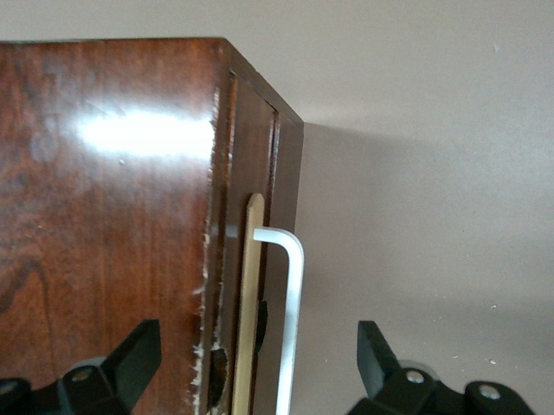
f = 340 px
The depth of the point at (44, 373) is 7.1 inches.
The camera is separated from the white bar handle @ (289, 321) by 8.0 inches.
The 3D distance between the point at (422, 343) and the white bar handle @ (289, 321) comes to 8.0 inches.
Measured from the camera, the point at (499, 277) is 12.4 inches away.
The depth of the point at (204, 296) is 6.1 inches.
